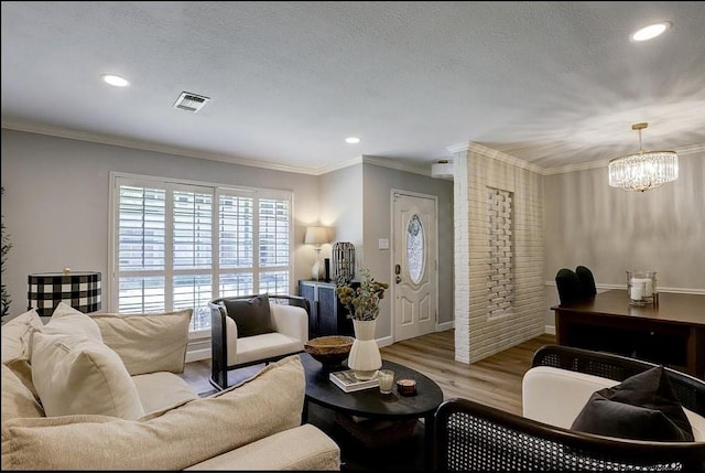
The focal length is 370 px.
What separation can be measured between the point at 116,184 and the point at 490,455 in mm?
3882

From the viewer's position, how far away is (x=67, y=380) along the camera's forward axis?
3.65 ft

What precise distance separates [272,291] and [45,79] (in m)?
3.04

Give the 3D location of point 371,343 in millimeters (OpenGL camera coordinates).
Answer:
(111, -616, -2133)

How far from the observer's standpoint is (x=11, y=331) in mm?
1431

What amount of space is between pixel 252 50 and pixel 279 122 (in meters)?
1.21

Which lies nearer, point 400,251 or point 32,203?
point 32,203

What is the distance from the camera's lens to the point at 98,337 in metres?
1.87

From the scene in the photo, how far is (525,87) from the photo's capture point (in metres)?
2.55

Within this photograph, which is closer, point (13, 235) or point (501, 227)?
point (13, 235)

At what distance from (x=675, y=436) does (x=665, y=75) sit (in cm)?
239

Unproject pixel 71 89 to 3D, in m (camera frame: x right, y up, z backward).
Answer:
(-1.91, 0.99, -2.51)

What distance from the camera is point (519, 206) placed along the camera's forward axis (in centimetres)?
479

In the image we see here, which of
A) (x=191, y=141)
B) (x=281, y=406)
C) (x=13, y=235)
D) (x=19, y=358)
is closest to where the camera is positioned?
(x=281, y=406)

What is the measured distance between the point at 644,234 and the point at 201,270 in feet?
17.4

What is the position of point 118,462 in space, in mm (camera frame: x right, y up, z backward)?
(-436, -421, -689)

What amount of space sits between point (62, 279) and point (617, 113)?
168 inches

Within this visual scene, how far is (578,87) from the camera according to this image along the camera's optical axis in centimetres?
258

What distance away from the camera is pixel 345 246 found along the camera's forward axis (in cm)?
451

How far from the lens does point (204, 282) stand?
416 centimetres

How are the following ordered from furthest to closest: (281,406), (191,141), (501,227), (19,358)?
1. (501,227)
2. (191,141)
3. (19,358)
4. (281,406)

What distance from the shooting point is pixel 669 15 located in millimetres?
1715

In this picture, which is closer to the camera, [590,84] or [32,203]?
[590,84]
